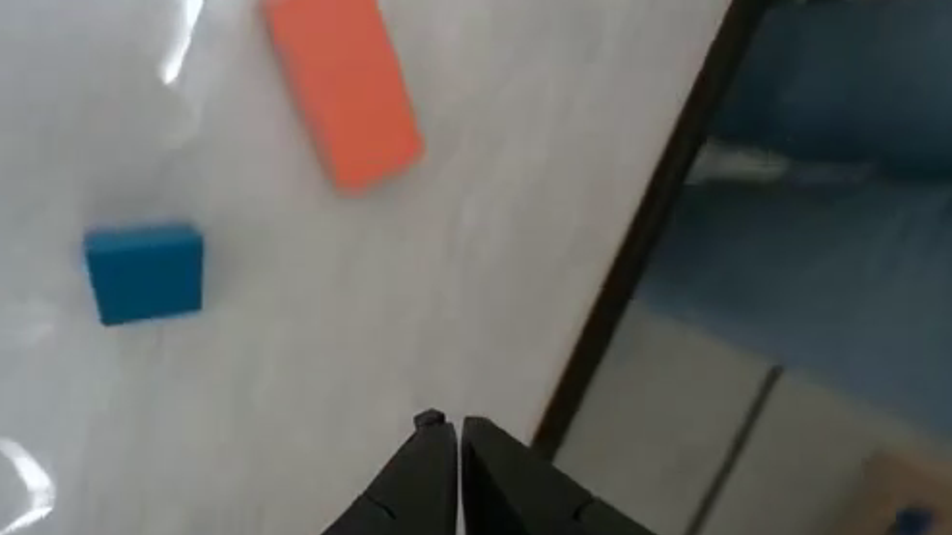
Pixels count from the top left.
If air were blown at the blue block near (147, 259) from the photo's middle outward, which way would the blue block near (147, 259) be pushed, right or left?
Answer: left
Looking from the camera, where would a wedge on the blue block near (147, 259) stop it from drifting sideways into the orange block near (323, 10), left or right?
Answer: right
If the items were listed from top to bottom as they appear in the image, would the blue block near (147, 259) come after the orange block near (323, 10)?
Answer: yes
